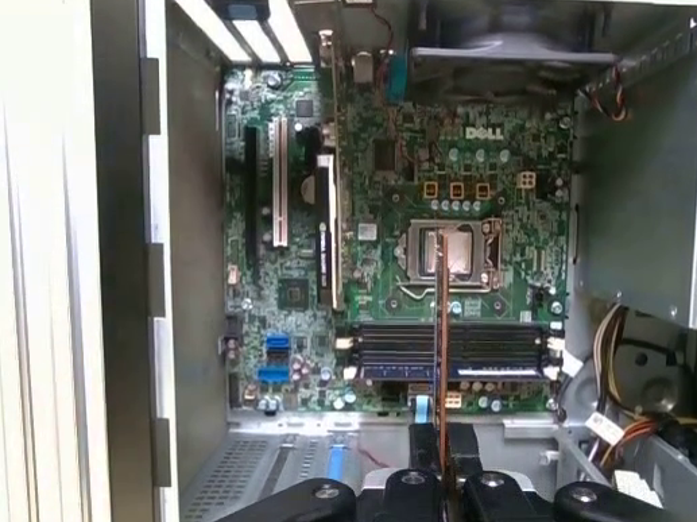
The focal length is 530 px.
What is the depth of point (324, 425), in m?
0.40
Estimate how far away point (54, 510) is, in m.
0.41
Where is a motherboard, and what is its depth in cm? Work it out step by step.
Position in the image: (352, 314)
Endpoints: (226, 241), (567, 242)
Apparent size = √((567 - 226)² + (242 - 241)²) = 341 px
True size ≈ 24.2 cm
Depth = focal length · true size / apparent size = 530 · 24.2 / 341 = 37.6 cm
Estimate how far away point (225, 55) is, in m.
0.35
